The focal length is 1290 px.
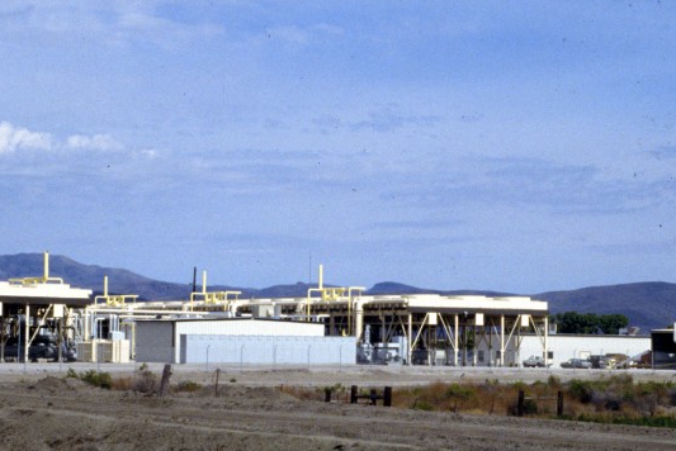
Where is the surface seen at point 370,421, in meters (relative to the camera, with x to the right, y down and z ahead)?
(0.80, 4.76, 31.16)

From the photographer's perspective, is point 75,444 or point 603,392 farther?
point 603,392

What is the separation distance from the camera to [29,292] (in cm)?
7324

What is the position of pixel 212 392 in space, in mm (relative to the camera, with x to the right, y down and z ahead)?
(-4161, 5535, 42602)

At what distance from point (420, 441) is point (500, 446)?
1.57m

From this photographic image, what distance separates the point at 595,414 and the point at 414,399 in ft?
24.4

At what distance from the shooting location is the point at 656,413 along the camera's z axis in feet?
151

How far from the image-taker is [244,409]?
3429cm

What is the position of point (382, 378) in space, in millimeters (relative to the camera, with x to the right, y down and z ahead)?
(2222, 7662, 64350)

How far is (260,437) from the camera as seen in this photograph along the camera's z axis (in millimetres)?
25440

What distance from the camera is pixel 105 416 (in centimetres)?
3054

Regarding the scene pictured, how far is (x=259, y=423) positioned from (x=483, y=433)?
528 cm

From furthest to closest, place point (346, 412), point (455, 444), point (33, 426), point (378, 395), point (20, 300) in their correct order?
point (20, 300) > point (378, 395) > point (346, 412) > point (33, 426) > point (455, 444)

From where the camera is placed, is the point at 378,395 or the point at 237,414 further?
the point at 378,395

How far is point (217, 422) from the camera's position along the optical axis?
1168 inches

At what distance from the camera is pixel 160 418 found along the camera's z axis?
30.2 metres

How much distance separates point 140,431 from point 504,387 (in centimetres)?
3071

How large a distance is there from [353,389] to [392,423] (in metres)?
11.4

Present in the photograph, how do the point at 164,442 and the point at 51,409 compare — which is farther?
the point at 51,409

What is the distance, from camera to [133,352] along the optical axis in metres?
79.7

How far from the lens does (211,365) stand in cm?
7255

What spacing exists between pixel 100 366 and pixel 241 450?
4673cm

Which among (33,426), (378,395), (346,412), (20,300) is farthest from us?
(20,300)
